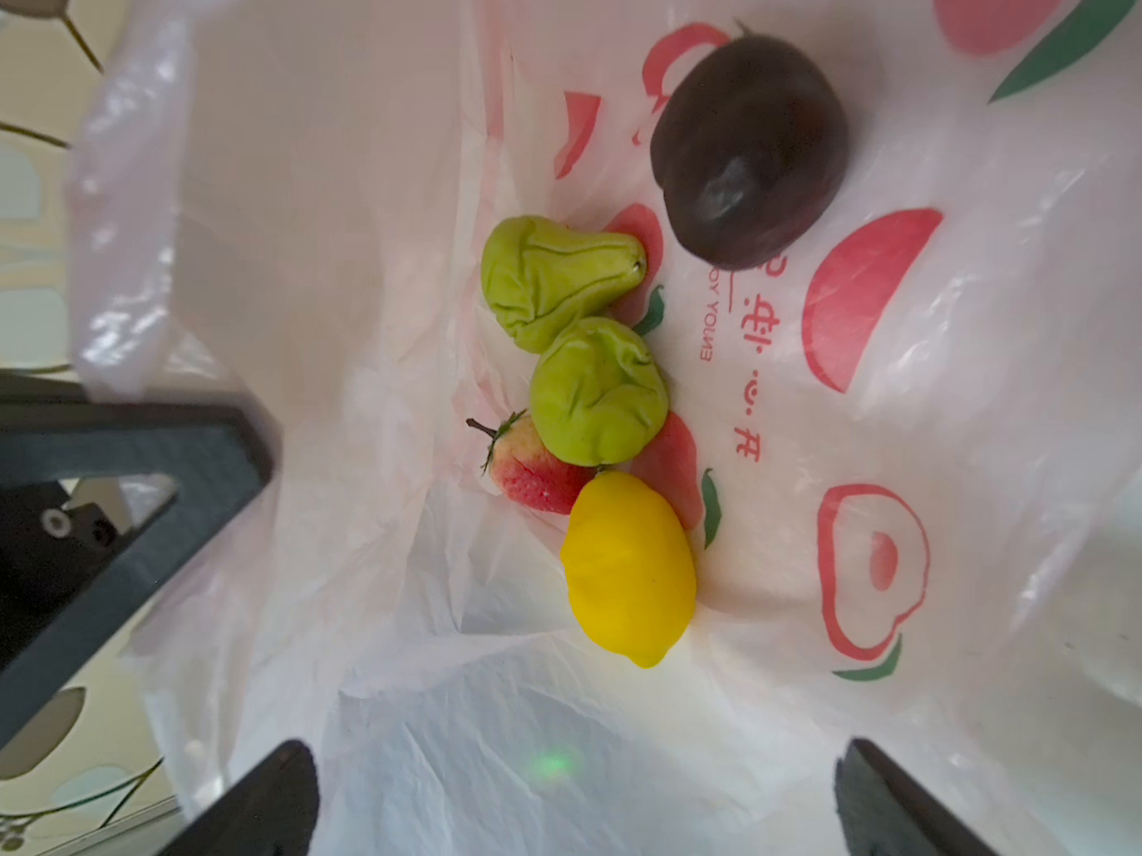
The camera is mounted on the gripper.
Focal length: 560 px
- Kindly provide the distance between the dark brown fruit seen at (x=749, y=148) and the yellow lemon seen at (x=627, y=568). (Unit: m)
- approx. 0.160 m
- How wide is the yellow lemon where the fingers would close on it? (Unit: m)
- approx. 0.067 m
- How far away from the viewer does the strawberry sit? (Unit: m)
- approx. 0.295 m
